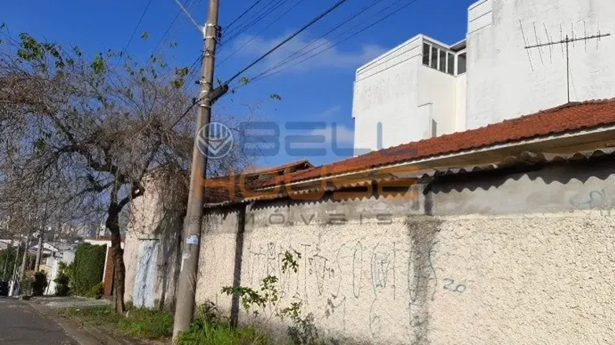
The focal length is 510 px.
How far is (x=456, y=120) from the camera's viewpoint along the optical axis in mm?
19248

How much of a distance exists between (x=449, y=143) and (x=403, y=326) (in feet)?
9.02

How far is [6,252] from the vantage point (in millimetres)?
58733

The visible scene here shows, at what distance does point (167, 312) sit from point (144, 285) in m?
2.46

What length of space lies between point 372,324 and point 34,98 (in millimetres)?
8425

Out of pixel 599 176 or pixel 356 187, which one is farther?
pixel 356 187

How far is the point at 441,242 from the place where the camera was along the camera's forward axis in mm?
5370

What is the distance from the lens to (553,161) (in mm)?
4473

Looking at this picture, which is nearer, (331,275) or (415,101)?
(331,275)

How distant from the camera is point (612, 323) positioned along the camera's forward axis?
391 cm

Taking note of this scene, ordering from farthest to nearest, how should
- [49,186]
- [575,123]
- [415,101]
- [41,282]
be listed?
[41,282], [415,101], [49,186], [575,123]

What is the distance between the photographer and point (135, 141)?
35.9 feet

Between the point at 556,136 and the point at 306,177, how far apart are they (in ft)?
13.6

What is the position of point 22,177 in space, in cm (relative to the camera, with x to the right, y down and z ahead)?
(-590, 10, 1060)

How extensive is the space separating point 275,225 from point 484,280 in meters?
4.11

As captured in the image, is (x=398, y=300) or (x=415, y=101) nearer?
(x=398, y=300)

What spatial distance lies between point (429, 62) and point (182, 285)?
14047mm

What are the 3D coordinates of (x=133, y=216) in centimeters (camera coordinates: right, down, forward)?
(-424, 107, 1246)

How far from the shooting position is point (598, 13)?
12.9 m

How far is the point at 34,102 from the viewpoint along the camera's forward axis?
10474mm

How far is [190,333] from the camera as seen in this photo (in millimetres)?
8010

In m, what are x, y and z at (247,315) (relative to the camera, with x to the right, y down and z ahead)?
(-0.99, 2.39, 8.53)

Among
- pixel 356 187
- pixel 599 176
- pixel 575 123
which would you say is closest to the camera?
pixel 599 176
